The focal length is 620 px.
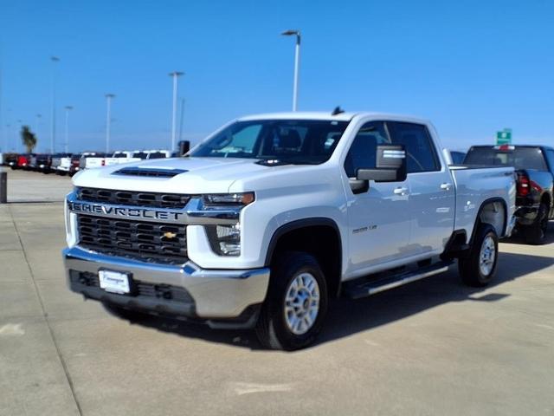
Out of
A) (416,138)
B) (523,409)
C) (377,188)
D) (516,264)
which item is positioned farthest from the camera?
(516,264)

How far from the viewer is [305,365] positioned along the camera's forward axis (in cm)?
463

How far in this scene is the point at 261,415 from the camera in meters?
3.74

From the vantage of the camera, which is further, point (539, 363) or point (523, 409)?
point (539, 363)

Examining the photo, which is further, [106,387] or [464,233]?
[464,233]

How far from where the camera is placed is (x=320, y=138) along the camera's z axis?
5648mm

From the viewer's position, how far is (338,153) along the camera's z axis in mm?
5359

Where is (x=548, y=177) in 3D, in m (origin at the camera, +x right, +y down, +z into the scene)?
(5.15, -0.58, 11.80)

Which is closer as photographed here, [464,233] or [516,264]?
[464,233]

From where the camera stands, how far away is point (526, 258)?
10.2 m

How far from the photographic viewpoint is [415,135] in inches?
263

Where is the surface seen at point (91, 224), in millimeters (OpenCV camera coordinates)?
(-1479, 128, 4953)

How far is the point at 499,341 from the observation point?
17.9ft

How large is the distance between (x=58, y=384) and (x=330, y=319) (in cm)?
270

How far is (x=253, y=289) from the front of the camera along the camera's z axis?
438cm

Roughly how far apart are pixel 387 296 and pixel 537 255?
15.7ft

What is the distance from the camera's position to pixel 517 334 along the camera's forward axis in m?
5.70

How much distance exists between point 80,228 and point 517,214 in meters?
8.72

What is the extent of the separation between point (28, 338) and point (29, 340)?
54 millimetres

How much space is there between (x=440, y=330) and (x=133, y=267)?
2.89 meters

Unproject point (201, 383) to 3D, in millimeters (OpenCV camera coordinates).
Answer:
(-513, 1188, 4215)

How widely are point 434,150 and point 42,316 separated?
438 centimetres

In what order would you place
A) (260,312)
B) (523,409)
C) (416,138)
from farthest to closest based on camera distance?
1. (416,138)
2. (260,312)
3. (523,409)
